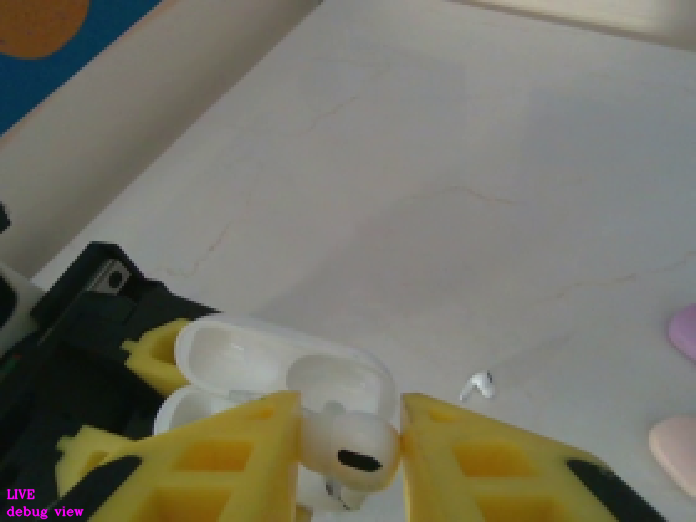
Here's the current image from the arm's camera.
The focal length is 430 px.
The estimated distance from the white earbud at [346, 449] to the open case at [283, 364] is 3.3cm.
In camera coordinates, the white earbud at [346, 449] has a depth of 8.4cm.
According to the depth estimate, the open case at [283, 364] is 11.2cm from the camera.
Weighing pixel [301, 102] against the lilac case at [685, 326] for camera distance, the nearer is the lilac case at [685, 326].
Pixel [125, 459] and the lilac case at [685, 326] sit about 40.4cm from each other.
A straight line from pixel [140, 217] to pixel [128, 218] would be 1.9cm long.
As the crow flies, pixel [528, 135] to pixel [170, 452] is 51.3cm.
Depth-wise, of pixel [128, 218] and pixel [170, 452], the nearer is pixel [170, 452].
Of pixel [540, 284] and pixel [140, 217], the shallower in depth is pixel [540, 284].
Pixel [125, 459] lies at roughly 6.3cm from the camera.
